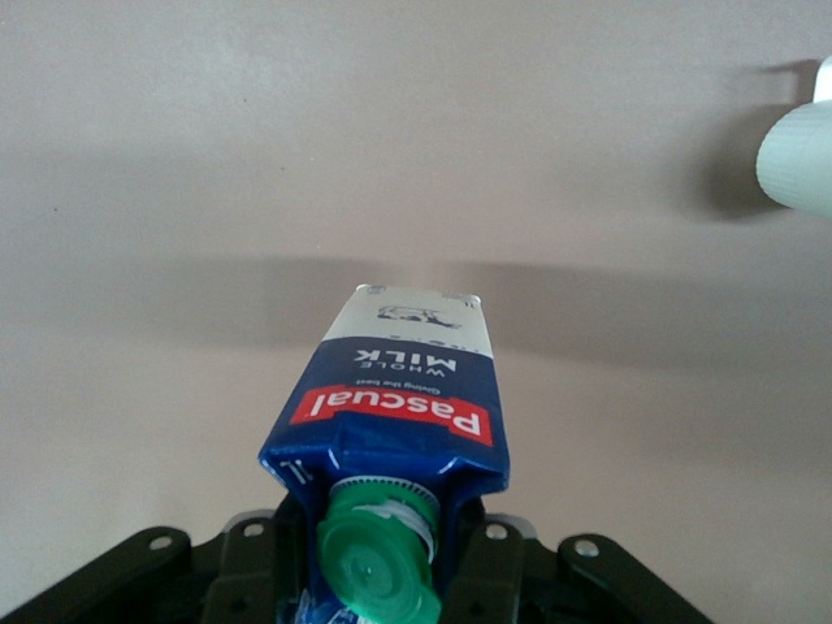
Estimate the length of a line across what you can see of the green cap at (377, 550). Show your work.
Actual size ≈ 2.8 cm
Endpoints: (317, 550), (433, 550)
Size in the image = 433 − 317 = 116 px
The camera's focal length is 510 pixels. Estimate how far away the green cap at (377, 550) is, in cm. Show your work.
Depth = focal length × actual size ÷ size in the image = 510 × 2.8 ÷ 116 = 12.3 cm
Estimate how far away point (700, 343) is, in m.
0.440
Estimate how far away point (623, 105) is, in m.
0.375
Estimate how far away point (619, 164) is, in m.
0.391
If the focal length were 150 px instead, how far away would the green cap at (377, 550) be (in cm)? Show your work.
Depth = focal length × actual size ÷ size in the image = 150 × 2.8 ÷ 116 = 3.6 cm
